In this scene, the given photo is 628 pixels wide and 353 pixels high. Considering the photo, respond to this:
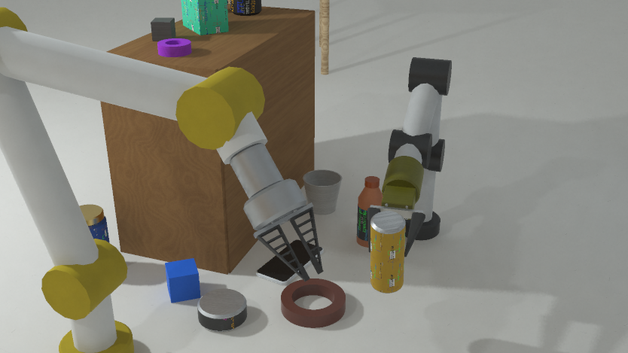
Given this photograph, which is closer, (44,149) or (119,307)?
(44,149)

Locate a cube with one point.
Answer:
(182, 280)

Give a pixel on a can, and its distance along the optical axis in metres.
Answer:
(387, 251), 1.049 metres

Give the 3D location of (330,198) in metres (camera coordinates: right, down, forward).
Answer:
(0.037, 0.048, 1.526)

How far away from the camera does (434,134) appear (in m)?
1.361

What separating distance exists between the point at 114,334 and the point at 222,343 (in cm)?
17.4

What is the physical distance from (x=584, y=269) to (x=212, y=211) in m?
0.730

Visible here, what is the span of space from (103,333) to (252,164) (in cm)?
39.6

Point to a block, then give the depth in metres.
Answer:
(163, 28), 1.312 metres

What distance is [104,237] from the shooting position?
4.249 feet

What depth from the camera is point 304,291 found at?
4.142 feet

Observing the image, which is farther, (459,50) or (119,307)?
(459,50)

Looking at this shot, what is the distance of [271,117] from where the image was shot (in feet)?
4.643

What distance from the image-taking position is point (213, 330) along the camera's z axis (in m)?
1.169

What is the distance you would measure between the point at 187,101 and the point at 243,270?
0.534 m

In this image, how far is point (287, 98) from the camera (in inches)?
58.45

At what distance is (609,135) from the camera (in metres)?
1.983

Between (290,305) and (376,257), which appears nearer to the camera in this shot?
(376,257)

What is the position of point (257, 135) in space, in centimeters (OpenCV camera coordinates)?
(-7.4, -5.3, 89.9)

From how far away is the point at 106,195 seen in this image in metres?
1.629
